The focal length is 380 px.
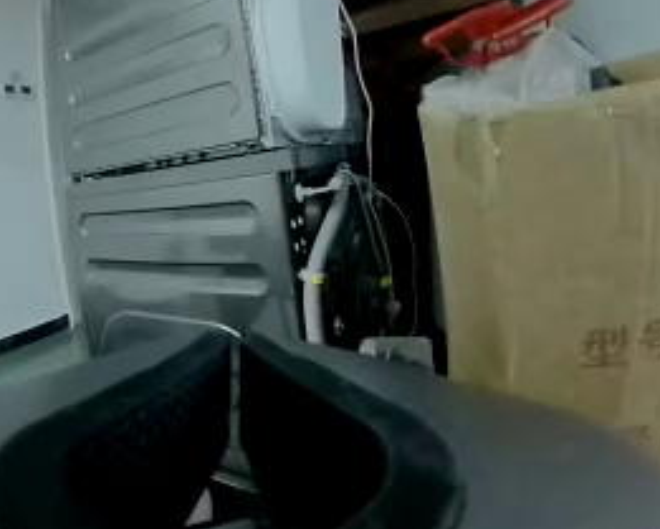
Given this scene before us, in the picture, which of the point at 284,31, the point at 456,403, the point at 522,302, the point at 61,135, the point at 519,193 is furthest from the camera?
the point at 61,135

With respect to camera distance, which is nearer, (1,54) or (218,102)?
(218,102)

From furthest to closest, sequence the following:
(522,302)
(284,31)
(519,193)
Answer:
(284,31)
(522,302)
(519,193)

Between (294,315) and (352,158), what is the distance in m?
0.354

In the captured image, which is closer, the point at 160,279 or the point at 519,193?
the point at 519,193

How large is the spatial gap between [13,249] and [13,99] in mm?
858

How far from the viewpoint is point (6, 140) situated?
1520 millimetres

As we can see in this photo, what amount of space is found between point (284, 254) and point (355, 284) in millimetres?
204

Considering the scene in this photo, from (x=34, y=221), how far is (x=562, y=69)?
2351 millimetres

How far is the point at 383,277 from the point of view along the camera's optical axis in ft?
2.870

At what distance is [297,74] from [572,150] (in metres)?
0.430

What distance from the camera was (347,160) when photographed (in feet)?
2.374

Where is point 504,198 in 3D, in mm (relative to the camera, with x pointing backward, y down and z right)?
(-186, -28, 86)

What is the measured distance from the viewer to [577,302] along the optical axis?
0.194 m

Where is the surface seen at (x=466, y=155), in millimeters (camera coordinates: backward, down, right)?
(-203, -55, 75)

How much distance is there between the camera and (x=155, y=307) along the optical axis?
641 millimetres

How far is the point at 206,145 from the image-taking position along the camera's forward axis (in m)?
0.522

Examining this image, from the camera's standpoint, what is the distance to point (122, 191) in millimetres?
597

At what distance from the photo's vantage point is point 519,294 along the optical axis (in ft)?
0.665

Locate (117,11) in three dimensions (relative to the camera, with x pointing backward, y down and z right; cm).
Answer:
(-49.0, -42.5, -35.8)

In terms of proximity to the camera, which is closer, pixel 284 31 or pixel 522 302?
pixel 522 302

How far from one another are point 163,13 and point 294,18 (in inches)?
8.61

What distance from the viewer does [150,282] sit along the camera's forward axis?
629 millimetres
